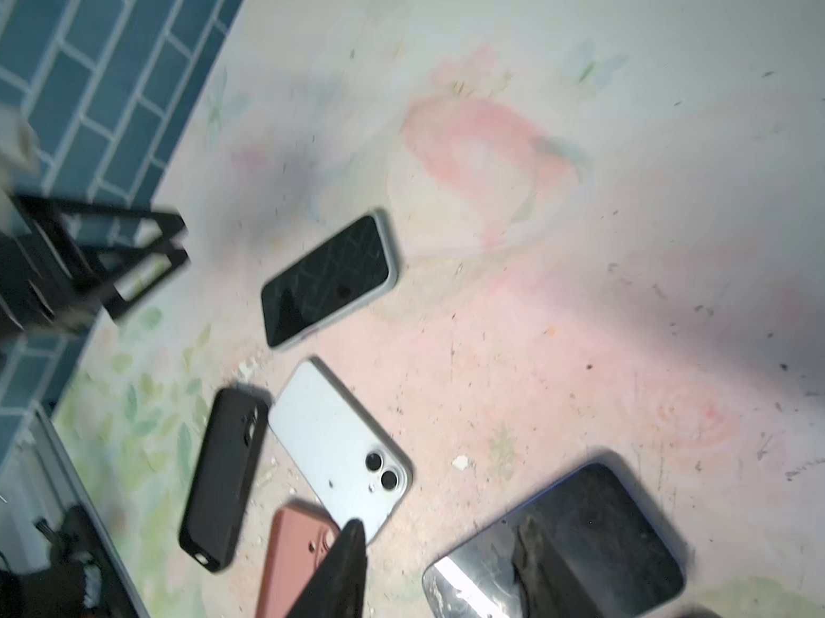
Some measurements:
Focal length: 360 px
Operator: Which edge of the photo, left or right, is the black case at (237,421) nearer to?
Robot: Left
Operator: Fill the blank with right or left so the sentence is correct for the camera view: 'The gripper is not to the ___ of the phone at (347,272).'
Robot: Left
